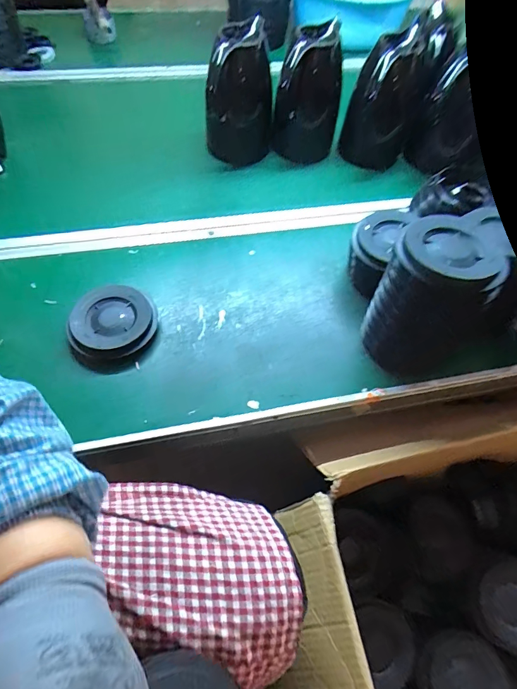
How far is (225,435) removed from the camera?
0.659 meters

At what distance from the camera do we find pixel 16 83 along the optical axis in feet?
2.786

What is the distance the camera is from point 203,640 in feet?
1.034

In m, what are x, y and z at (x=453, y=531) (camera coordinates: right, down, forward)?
(0.315, 0.303, 0.646)

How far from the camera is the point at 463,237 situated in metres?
0.469

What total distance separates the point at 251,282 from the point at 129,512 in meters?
0.381

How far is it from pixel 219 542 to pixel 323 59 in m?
0.784

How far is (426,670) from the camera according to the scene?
0.590 m

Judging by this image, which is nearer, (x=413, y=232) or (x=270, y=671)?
(x=270, y=671)

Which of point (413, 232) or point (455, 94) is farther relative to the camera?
point (455, 94)

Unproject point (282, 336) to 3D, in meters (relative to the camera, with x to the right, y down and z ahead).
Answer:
(0.036, -0.012, 0.587)

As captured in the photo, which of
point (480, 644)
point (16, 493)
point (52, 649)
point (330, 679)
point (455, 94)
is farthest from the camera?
point (455, 94)

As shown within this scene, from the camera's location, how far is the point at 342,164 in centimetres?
82.7

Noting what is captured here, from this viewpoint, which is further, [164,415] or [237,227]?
[237,227]

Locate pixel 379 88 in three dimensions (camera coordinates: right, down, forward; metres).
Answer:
(0.217, -0.459, 0.718)

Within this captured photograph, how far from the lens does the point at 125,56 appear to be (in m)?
1.017

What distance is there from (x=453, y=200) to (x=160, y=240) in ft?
1.612

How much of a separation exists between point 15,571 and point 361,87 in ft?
2.813

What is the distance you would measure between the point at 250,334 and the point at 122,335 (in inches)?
7.00

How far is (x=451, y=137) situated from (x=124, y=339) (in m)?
0.748

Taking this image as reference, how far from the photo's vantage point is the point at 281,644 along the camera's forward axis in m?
0.341

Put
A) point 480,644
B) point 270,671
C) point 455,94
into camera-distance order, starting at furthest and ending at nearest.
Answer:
point 455,94 → point 480,644 → point 270,671

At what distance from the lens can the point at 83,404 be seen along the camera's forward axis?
51.7 centimetres
